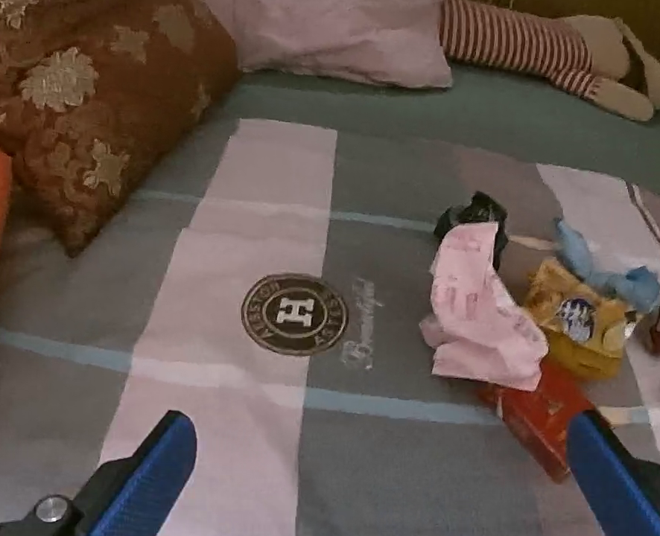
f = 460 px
[request] The pink pillow @ 331,6 is how far from the red box @ 540,415 in cm?
[reply] 73.0 cm
[request] Tell me how far it is between the spot at pixel 504,131 and the striped plush toy @ 547,47. In cm, please.
[reply] 41.8 cm
[request] Check: the red box @ 540,415 nearer than 10 cm to camera? Answer yes or no.
[reply] No
[request] When you look at this picture and think about how far things are from the camera, which would you say is nearer, the pink pillow @ 331,6 or the striped plush toy @ 547,47?
[reply] The pink pillow
[request] Do you think the spot at pixel 185,27 or the spot at pixel 124,158 is closer to the camera?
[reply] The spot at pixel 124,158
[request] Answer this for the image: the spot at pixel 384,173 closer to the camera than the spot at pixel 24,217? Answer yes or no.
[reply] No
